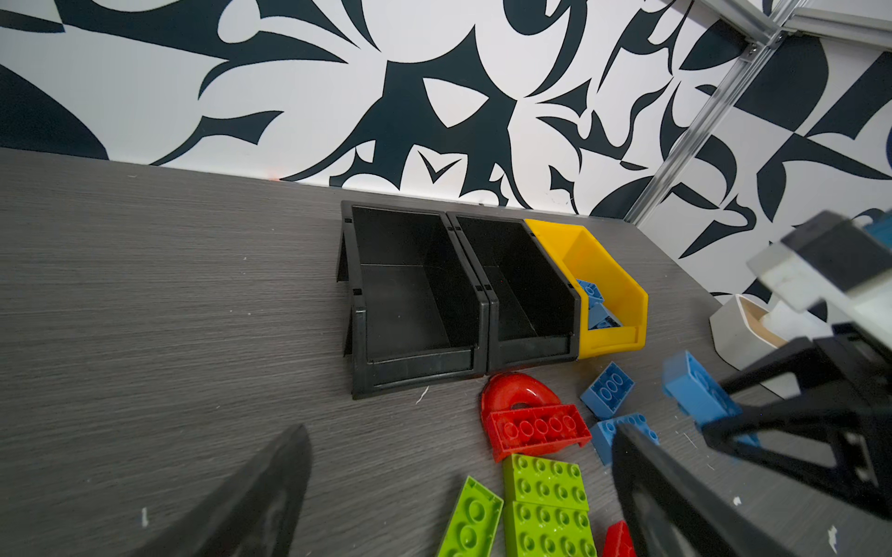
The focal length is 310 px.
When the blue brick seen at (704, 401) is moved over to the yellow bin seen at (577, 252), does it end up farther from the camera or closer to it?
Farther.
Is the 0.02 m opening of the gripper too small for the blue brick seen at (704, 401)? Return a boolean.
True
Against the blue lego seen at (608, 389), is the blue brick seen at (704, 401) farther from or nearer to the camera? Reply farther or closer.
Closer.
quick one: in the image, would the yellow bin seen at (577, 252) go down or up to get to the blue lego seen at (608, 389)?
Down.
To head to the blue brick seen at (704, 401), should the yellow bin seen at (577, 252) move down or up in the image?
Down.
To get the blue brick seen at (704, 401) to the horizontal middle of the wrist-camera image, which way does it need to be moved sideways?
Left.
